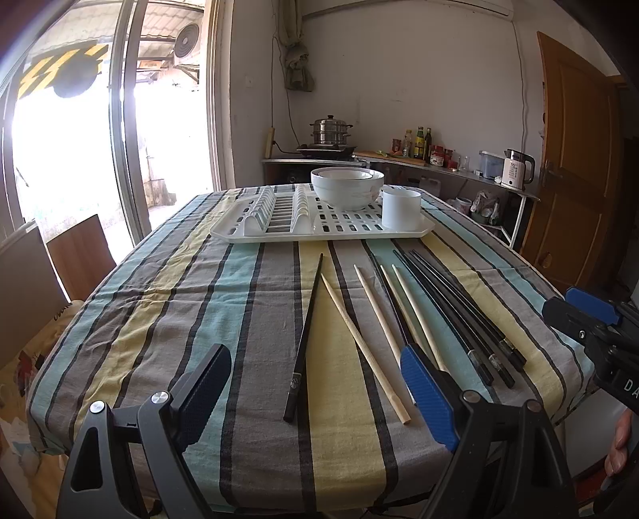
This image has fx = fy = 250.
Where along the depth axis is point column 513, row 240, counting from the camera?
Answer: roughly 116.0 cm
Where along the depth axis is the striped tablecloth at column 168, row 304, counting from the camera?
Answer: roughly 25.0 cm
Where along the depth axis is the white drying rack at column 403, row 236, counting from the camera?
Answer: roughly 36.8 cm
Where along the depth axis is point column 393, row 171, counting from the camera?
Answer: roughly 155.5 cm
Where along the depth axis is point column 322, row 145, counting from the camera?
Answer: roughly 145.8 cm
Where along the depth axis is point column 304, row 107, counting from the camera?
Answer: roughly 167.1 cm
